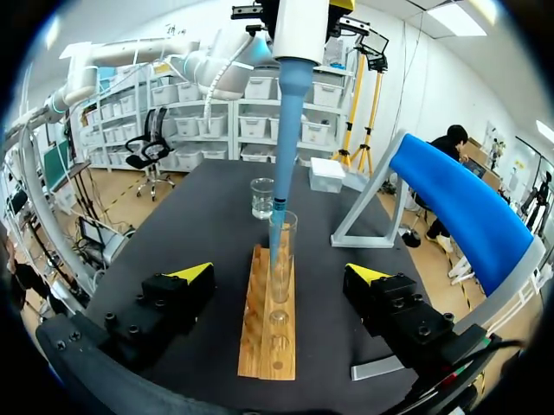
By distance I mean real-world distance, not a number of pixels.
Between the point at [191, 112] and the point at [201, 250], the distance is 236.3 cm.
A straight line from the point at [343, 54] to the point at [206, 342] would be 258.3 cm long.
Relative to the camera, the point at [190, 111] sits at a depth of 204.2 cm.
